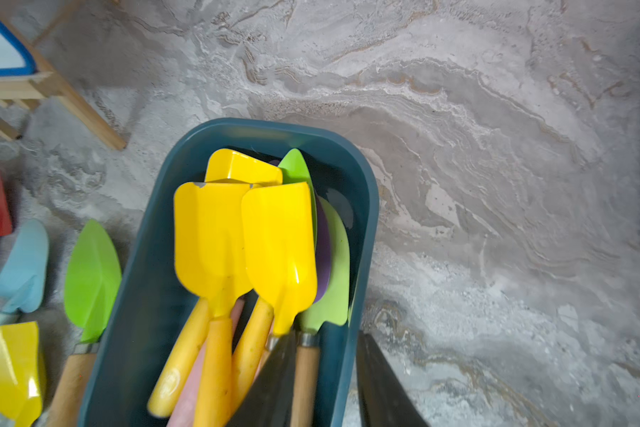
Reading the scene right to left like a line of text, which comes first, the yellow handle at (247, 353) or the cork-brown handle at (65, 406)? The yellow handle
Which side of the frame, left or right, would you cut away to lose the yellow handle at (247, 353) while keeping the shovel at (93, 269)? Right
Ranking the objects by how close they appear to the image's bottom edge, closest first, does the shovel rank above the yellow handle at (247, 353)? No
If the robot kept only the right half of the image, would the shovel still be visible? No
If you crop this photo a little at a time from the top edge, which of the shovel or the yellow handle at (247, 353) gets cut off first? The shovel
